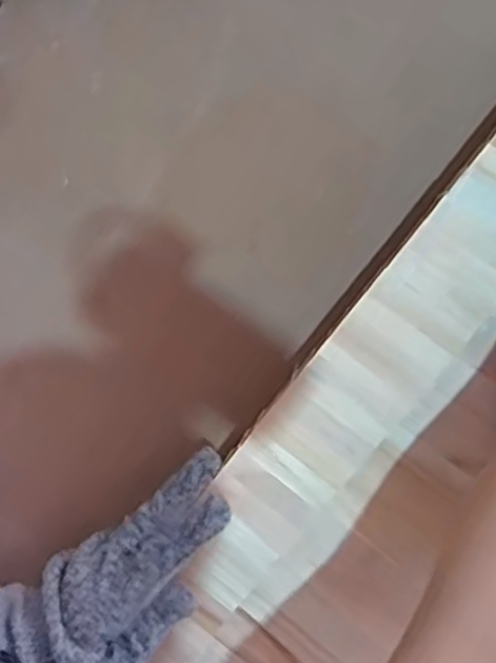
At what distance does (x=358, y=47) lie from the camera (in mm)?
383

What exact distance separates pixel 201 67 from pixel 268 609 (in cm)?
30.2

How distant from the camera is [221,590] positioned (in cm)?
40.5

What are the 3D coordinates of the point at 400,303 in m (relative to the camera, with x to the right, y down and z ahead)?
(0.074, -0.015, 0.369)

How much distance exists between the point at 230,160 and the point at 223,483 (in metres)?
0.177

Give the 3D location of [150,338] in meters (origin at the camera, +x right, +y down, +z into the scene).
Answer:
(-0.059, 0.004, 0.427)

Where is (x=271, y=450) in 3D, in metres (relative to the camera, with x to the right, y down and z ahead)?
(0.011, 0.062, 0.388)

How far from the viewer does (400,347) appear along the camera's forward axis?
372mm

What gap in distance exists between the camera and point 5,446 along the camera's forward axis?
453 millimetres

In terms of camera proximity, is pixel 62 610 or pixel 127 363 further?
pixel 127 363

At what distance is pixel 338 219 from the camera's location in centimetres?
40.7

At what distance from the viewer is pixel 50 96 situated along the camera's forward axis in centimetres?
40.4

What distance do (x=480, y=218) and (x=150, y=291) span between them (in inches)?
7.16

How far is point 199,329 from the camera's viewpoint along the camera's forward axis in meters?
0.422

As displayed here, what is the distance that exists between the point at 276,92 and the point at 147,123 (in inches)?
2.91

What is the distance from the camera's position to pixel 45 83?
1.322ft

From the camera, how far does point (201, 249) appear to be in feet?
1.355

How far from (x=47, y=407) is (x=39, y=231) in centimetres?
11.0

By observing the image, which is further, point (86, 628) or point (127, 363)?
point (127, 363)

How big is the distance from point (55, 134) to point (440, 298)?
232 millimetres
